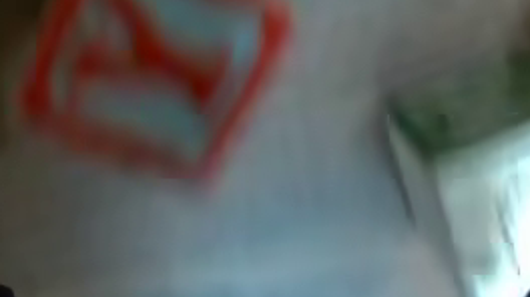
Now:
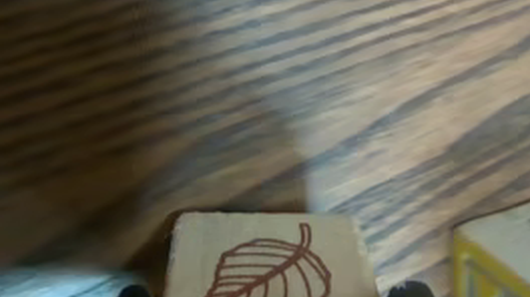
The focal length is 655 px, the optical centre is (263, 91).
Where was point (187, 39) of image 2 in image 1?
out of view
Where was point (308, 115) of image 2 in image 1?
out of view
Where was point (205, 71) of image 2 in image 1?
out of view
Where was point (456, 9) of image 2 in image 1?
out of view
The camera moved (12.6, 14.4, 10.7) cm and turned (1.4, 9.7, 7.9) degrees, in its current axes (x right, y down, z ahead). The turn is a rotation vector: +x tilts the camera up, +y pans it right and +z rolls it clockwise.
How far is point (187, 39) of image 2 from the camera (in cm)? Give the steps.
Match in image 1: out of view, so can't triangulate
Depth by eye: about 10.1 cm
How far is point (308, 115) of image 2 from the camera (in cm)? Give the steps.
Match in image 1: out of view, so can't triangulate
Depth by eye: about 11.2 cm
